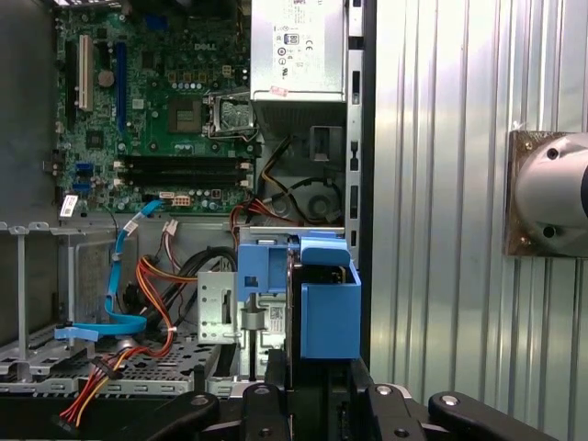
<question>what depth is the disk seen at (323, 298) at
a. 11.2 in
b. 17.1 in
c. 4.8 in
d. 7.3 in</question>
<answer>c. 4.8 in</answer>
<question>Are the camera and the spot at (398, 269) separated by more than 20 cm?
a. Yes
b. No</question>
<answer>a. Yes</answer>
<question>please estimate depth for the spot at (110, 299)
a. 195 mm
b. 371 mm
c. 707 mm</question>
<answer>b. 371 mm</answer>
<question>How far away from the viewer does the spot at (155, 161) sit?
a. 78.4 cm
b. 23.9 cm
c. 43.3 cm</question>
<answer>c. 43.3 cm</answer>
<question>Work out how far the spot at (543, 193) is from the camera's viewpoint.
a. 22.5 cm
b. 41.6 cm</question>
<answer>b. 41.6 cm</answer>
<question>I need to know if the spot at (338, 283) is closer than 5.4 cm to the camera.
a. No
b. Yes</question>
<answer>a. No</answer>
